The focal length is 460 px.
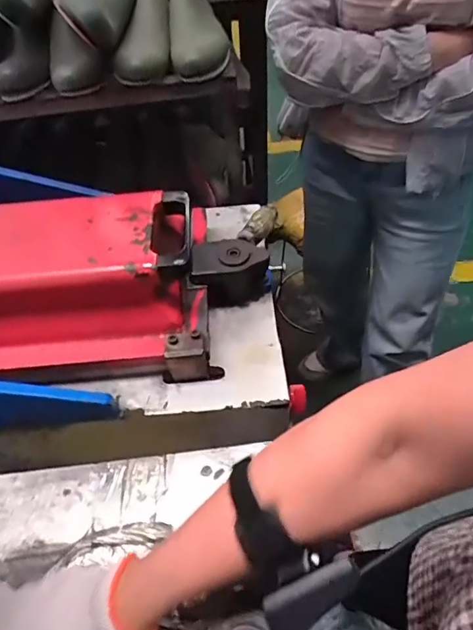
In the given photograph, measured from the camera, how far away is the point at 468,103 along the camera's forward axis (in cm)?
71.2

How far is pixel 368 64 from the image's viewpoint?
2.436 ft

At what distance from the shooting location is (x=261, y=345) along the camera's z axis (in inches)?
24.88

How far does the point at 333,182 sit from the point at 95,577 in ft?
2.701

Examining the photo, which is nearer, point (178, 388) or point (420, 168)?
point (178, 388)

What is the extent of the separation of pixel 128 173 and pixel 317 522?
32.30 inches

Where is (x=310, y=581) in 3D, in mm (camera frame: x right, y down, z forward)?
(51, 182, 319)

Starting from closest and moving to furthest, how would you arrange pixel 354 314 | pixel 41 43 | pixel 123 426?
1. pixel 123 426
2. pixel 41 43
3. pixel 354 314

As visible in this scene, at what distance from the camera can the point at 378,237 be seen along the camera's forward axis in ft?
3.272

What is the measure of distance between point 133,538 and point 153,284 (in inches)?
11.06

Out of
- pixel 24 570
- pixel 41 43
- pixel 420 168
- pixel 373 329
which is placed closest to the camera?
pixel 24 570

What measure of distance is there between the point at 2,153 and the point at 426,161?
862mm

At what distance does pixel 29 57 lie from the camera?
2.164ft

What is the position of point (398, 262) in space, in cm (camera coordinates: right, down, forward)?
(35.5, -11.5, 99.9)

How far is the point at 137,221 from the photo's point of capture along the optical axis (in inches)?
23.68

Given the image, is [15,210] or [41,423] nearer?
[41,423]

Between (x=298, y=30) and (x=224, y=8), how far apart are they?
1.480ft

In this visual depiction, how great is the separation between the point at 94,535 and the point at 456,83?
808 mm

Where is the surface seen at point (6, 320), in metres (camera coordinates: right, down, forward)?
(-0.291, 0.006, 0.588)

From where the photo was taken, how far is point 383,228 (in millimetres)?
977

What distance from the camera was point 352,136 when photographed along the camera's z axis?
0.835m

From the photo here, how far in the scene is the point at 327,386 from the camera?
161.5 cm
